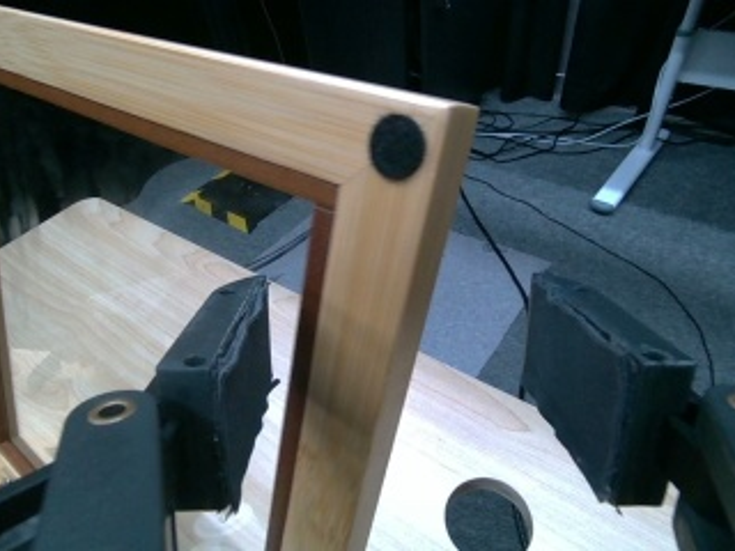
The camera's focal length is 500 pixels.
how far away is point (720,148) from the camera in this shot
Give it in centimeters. From where the picture was taken, point (720,148) is about 167 cm away.
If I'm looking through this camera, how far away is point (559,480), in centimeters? In camera coordinates, point (559,480) has a depth of 31 cm.
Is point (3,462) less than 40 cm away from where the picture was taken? yes
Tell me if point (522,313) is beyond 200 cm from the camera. no
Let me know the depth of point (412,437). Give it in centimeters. Looking through the camera, point (412,437) is about 34 cm away.
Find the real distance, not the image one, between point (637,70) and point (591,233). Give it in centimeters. The segment joining point (637,70) and point (591,233) has a length of 77 cm.
